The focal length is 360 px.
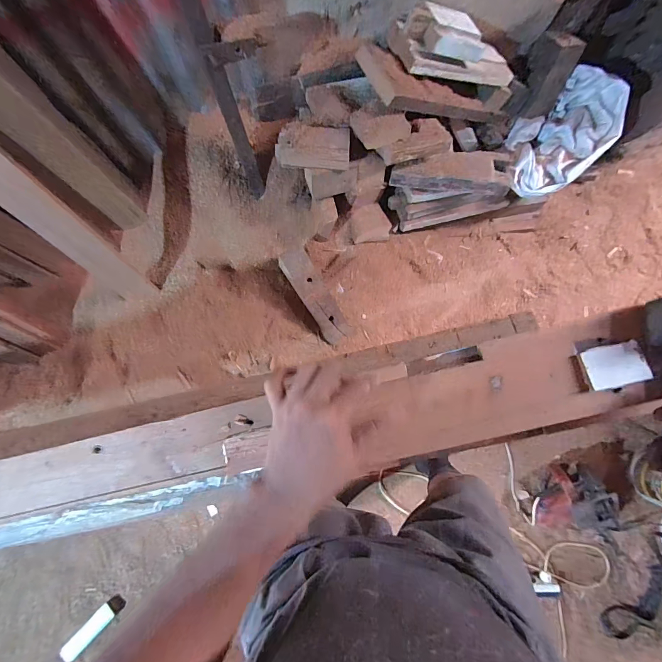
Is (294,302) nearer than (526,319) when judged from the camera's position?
No

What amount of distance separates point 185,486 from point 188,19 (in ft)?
2.74

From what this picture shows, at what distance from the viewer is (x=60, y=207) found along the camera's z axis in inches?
33.67

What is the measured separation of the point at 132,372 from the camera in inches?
40.77

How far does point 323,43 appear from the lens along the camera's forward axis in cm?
87.7

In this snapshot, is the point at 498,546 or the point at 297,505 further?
the point at 498,546

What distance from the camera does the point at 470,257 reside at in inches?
51.87

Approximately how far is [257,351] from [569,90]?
1.21 m

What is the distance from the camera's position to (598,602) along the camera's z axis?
45.35 inches

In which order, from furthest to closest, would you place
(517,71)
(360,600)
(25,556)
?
(25,556) → (517,71) → (360,600)

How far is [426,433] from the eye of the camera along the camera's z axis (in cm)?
38.4

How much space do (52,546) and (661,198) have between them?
256.5 cm

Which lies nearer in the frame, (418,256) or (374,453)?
(374,453)

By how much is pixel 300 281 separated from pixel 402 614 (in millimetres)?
833

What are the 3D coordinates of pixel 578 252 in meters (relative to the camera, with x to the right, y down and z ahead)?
(0.955, -0.304, 1.378)

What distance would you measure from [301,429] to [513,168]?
113.7cm

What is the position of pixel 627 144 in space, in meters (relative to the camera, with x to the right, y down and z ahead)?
(1.034, -0.649, 1.245)

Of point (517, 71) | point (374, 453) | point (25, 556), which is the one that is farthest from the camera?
point (25, 556)

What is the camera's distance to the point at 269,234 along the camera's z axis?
1.09 m

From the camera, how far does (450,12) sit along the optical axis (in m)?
0.83

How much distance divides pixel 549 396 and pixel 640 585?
135.5 centimetres

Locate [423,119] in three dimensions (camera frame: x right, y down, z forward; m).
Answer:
(0.242, -0.557, 0.941)

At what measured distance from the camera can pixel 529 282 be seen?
4.427 feet
